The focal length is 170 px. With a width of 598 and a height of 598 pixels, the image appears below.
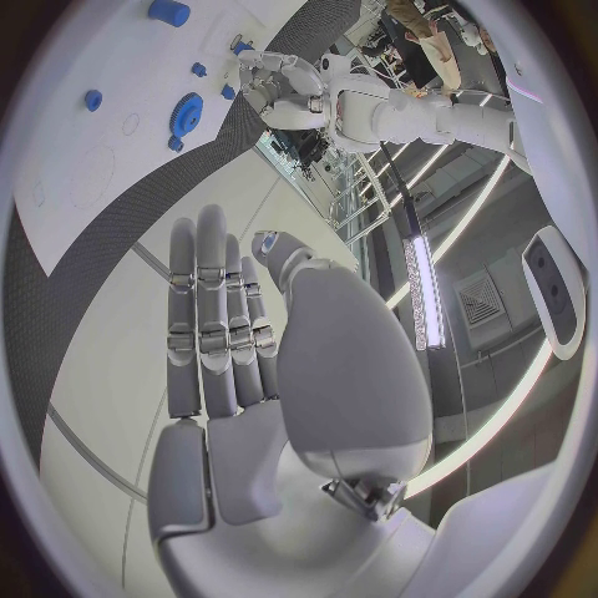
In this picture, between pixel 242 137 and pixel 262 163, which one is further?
pixel 262 163

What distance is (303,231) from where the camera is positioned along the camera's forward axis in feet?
4.66

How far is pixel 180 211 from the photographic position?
0.99 meters

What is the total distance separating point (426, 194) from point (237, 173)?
3.46 meters

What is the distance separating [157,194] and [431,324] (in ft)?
2.70

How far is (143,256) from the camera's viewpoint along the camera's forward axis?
0.85 meters

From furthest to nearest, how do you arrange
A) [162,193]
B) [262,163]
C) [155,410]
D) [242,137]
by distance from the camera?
[262,163], [155,410], [242,137], [162,193]

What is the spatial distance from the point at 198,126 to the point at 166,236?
102.8cm

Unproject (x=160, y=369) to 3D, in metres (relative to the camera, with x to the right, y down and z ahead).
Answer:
(-0.913, 0.382, 0.898)

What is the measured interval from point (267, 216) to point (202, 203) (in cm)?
51.1

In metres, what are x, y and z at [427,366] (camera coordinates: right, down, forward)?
(1.968, 0.787, 1.923)

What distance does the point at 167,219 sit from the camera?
0.95m

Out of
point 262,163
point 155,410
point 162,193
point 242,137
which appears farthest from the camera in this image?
point 262,163

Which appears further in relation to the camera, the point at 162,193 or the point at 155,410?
the point at 155,410

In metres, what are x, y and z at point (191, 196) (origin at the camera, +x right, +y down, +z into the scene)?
(-0.754, -0.613, 1.014)

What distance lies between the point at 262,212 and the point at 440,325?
127.4 centimetres

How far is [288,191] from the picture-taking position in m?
1.36

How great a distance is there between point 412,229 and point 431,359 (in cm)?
227.3

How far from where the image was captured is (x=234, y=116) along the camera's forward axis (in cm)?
30.9

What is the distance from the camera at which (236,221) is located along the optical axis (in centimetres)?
117.0

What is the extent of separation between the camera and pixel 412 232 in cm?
55.8

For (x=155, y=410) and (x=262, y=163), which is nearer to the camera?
(x=155, y=410)

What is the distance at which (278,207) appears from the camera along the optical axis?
132.0 centimetres
